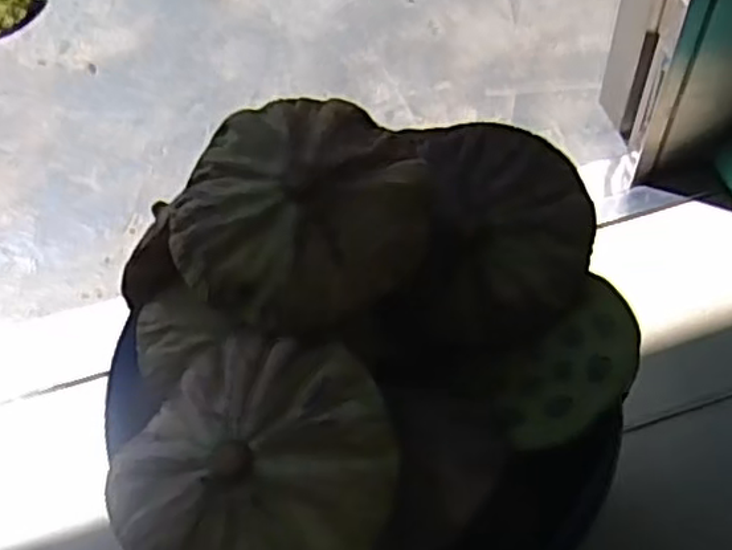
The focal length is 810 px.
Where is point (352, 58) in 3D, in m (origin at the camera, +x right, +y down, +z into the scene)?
(-0.017, -0.277, 1.040)

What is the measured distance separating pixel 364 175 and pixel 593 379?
0.515 feet

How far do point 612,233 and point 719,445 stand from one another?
235 millimetres

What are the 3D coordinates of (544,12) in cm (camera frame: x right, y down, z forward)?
(23.7, -34.9, 105.3)

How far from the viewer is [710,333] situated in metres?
0.781

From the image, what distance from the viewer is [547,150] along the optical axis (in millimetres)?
447

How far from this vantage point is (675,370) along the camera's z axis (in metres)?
0.803

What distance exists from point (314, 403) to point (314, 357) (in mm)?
22

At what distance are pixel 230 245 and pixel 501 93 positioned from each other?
26.25 inches

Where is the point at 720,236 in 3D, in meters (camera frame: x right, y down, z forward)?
(0.368, -0.039, 0.815)

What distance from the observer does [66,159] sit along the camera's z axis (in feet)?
3.493

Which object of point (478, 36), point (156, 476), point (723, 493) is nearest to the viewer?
point (156, 476)

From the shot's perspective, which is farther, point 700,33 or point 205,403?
point 700,33

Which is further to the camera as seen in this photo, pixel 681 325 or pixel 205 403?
pixel 681 325

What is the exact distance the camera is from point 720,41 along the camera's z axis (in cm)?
68.2

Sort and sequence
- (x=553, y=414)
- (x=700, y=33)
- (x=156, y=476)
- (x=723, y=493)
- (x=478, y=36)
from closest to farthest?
(x=156, y=476) < (x=553, y=414) < (x=700, y=33) < (x=723, y=493) < (x=478, y=36)

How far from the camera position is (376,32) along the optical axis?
1.060 meters

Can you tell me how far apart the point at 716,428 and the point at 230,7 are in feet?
2.633

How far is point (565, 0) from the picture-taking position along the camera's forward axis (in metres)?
1.061

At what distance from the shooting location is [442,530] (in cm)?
37.4

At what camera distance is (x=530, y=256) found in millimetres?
423

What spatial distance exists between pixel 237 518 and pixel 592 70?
2.637 feet
